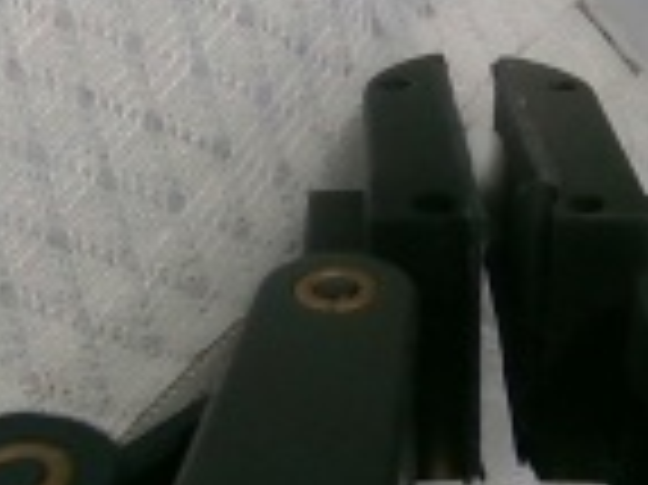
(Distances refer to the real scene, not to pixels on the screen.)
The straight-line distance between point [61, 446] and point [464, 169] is 43 millimeters.
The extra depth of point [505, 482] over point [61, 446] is 45 millimeters.
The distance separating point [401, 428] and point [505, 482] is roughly 51 millimeters.
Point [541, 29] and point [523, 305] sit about 61 millimeters from each other.
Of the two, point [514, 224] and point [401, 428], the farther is point [514, 224].
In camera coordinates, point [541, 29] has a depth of 136 millimeters.
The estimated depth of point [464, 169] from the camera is 89 millimeters.
